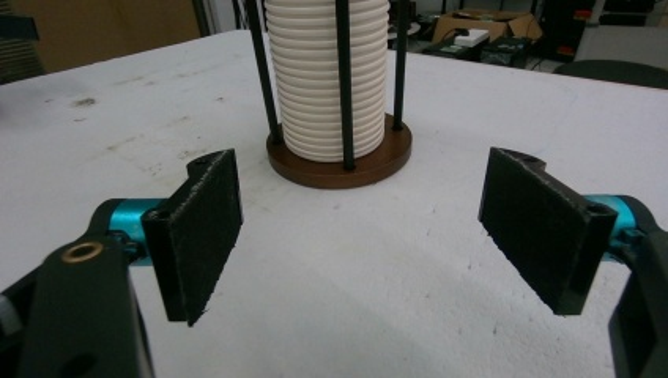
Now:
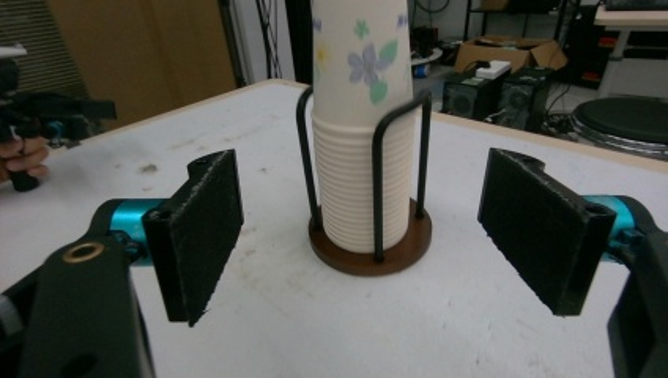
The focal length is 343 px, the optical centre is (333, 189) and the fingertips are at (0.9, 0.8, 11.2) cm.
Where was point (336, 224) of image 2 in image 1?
[299, 138]
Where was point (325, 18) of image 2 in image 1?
out of view
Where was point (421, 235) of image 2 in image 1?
[399, 145]
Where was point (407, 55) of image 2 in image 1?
out of view
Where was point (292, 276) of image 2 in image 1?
[245, 192]
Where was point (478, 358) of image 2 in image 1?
[470, 262]
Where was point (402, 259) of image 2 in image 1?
[377, 167]
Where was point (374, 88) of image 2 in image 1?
out of view
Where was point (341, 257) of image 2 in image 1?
[304, 168]
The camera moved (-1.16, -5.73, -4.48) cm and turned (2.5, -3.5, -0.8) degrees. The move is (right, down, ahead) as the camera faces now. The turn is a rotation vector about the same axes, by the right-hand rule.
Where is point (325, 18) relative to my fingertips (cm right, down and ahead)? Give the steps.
Match in image 1: out of view, so can't triangulate
Estimated depth ≈ 18.9 cm
Right of the camera = (x − centre x) × depth ÷ focal length = (325 − 333) × 18.9 ÷ 343 = -0.4 cm
Down from the camera = (y − centre y) × depth ÷ focal length = (18 − 189) × 18.9 ÷ 343 = -9.4 cm
Offset = (right, down, depth) − fingertips = (-0.4, -9.4, 18.9) − (0.9, 0.8, 11.2) = (-1.3, -10.2, 7.7) cm
Would the fingertips close on that exact spot? no
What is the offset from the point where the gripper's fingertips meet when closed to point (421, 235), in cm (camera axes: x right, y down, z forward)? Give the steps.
Match in image 1: (399, 145)
Lens distortion: small
Without the rotation = (399, 145) rotated by (-2.5, 3.5, 0.8) degrees = (421, 161)
Disparity in y = 161 − 235 = -74 px
Pixels from centre = 161 − 189 = -28 px
Depth = (focal length × move down − pixels from centre × move ahead) ÷ disparity = (343 × (-5.73) − (-28) × (-4.48)) ÷ (-74) = (-1965.39 − 125.44) ÷ (-74) = -2090.83 ÷ (-74) = 28.3 cm
Right of the camera = (x − centre x) × depth ÷ focal length = (421 − 333) × 28.3 ÷ 343 = 7.3 cm
Down from the camera = (y − centre y) × depth ÷ focal length = (235 − 189) × 28.3 ÷ 343 = 3.8 cm
Offset = (right, down, depth) − fingertips = (7.3, 3.8, 28.3) − (0.9, 0.8, 11.2) = (6.4, 3.0, 17.1) cm
Would the fingertips close on that exact spot? no
